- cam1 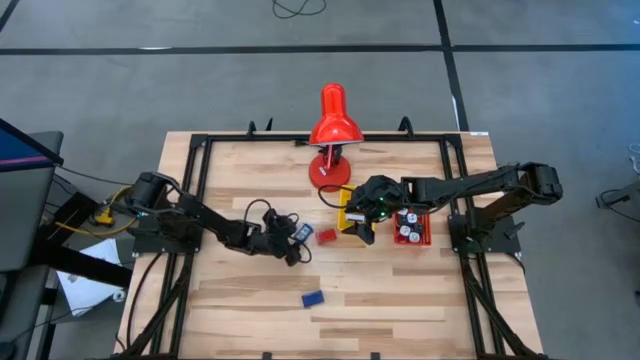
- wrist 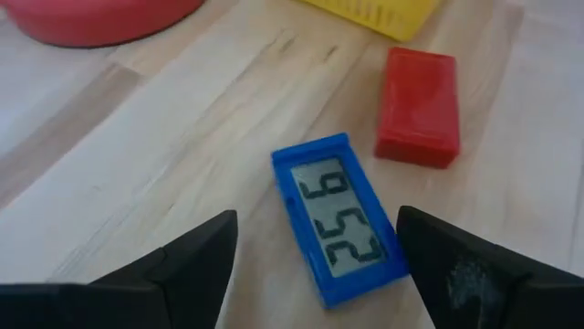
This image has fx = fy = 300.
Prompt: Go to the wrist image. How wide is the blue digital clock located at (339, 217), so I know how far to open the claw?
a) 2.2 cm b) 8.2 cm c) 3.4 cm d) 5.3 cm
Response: c

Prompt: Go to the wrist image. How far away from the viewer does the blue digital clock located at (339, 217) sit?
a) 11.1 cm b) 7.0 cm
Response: a

